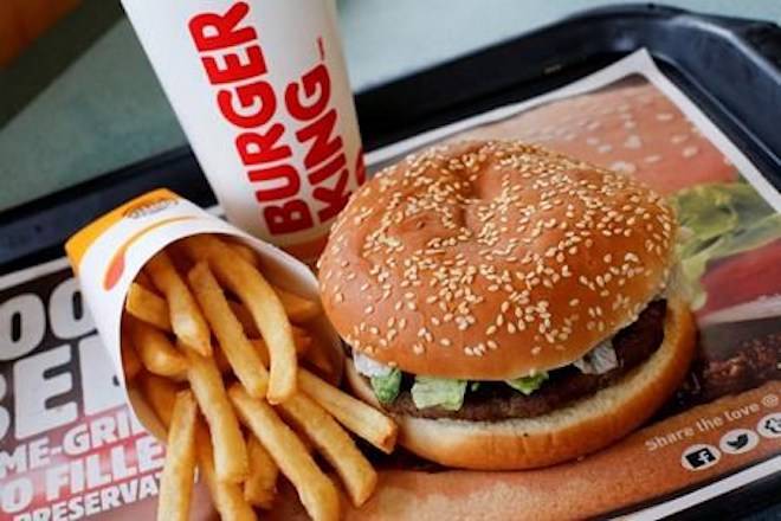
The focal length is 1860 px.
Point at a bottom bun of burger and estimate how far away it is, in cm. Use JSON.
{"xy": [557, 423], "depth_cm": 58.7}
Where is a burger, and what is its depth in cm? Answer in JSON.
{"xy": [508, 304], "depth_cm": 57.2}
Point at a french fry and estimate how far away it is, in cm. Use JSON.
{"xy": [257, 307], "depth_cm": 60.8}
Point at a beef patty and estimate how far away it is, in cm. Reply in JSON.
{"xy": [554, 386], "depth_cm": 58.2}
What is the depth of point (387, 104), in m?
0.75
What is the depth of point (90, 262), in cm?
64.3
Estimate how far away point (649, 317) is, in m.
0.59
